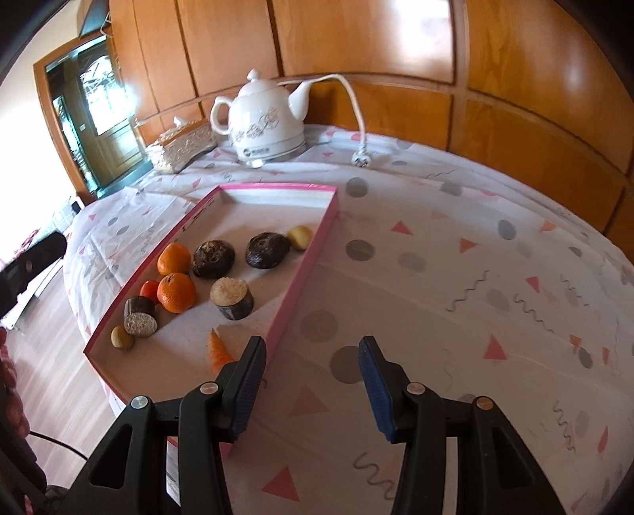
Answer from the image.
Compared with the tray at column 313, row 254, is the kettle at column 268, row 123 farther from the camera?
Yes.
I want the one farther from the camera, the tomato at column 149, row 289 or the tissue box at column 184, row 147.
It's the tissue box.
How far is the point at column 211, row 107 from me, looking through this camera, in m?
About 0.602 m.
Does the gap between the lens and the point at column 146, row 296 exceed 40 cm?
No.
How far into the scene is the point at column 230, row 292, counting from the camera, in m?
Estimated at 0.196 m.
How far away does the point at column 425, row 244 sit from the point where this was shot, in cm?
Roughly 24.8 cm.
